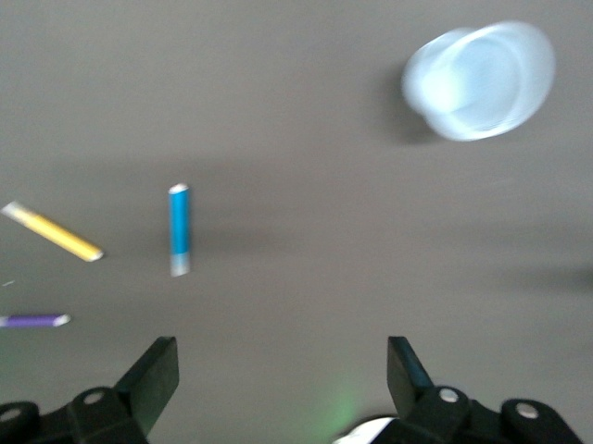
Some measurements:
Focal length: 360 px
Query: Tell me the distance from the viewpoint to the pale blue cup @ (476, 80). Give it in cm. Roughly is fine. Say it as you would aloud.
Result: thirty-seven centimetres
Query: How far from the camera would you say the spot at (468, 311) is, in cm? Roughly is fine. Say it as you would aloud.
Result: fifty-one centimetres
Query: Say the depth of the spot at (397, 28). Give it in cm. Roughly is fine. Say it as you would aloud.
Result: thirty-seven centimetres
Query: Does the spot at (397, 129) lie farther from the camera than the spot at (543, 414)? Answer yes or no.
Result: yes
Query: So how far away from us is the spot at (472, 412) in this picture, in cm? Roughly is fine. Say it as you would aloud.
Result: ten centimetres
